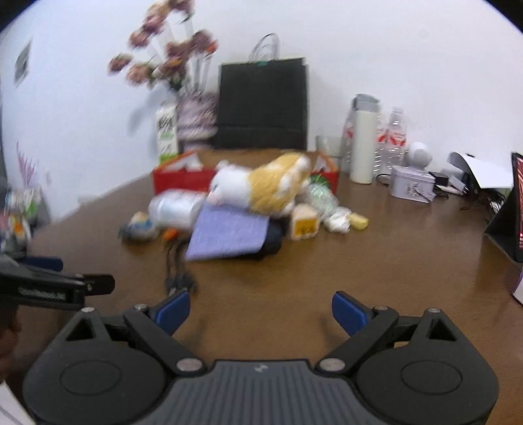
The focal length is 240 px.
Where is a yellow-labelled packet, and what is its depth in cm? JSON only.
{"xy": [304, 224], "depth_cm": 31.1}
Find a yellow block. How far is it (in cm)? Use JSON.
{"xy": [358, 220], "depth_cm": 34.7}
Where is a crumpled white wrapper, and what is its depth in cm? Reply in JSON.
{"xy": [336, 220], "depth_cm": 32.9}
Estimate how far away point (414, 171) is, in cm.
47.6
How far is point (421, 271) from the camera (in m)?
0.249
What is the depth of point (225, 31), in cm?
58.2
